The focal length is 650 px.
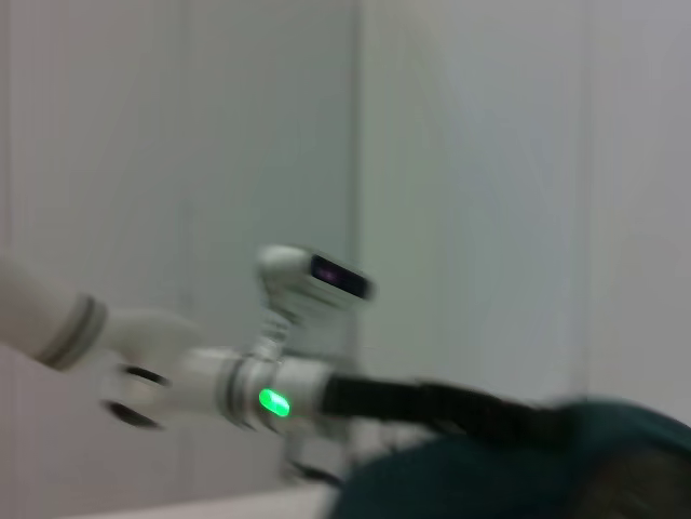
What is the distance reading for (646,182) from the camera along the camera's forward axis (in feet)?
2.12

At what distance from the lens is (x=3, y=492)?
1299 millimetres

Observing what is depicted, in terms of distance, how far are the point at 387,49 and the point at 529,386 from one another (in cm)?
72.1

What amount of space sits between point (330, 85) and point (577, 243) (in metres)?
0.74

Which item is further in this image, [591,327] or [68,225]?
[68,225]

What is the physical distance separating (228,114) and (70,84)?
0.933ft

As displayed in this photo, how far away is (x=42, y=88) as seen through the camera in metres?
1.19

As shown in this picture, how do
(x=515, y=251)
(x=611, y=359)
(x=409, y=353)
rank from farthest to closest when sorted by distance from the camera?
(x=409, y=353) > (x=515, y=251) > (x=611, y=359)

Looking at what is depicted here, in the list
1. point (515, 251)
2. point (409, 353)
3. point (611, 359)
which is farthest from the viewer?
point (409, 353)

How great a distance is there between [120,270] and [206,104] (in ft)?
1.20

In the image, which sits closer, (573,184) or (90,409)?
(573,184)

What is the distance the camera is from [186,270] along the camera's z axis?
51.85 inches

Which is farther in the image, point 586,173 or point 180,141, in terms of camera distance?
point 180,141

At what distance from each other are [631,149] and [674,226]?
96 mm

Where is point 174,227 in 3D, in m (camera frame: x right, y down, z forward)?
(-0.353, -0.068, 1.298)

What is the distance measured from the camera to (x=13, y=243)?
4.038ft

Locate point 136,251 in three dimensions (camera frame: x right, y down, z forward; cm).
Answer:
(-42.4, -2.0, 128.8)

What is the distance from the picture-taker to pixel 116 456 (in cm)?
134.1

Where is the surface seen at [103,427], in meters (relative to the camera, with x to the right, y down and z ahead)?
(-0.497, 0.330, 1.313)

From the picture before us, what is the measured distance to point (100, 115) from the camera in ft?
4.02

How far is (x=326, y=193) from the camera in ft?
4.47

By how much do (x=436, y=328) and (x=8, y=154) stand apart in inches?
32.64

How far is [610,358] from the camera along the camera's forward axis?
27.69 inches
